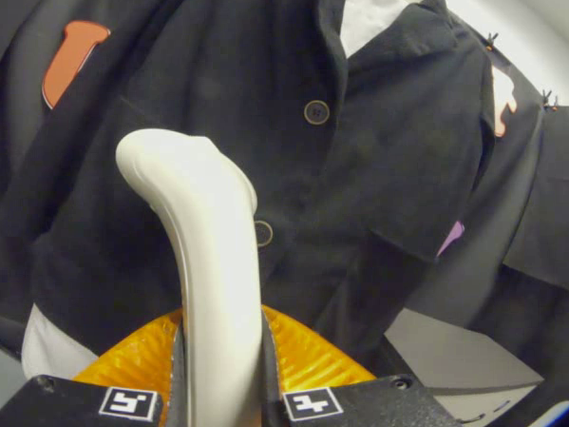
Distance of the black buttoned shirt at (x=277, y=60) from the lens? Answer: approx. 22.7cm
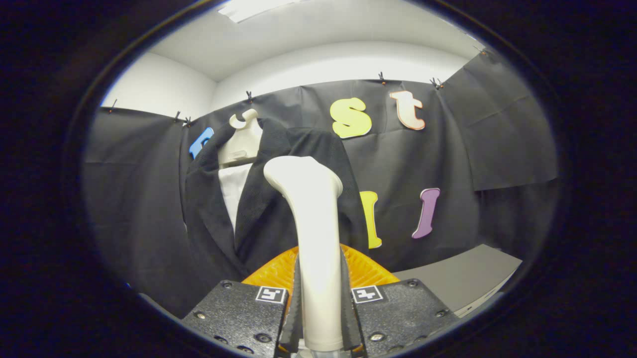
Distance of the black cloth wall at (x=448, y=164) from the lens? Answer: approx. 67.2cm
